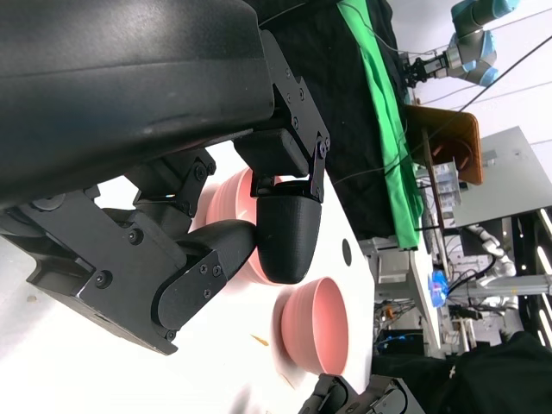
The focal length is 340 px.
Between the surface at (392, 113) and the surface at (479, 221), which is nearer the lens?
The surface at (392, 113)

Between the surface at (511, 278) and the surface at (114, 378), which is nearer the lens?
The surface at (114, 378)

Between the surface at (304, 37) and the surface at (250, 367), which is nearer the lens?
The surface at (250, 367)

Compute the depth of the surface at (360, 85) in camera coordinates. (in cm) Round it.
86cm

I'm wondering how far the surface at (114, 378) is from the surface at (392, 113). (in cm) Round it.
103cm

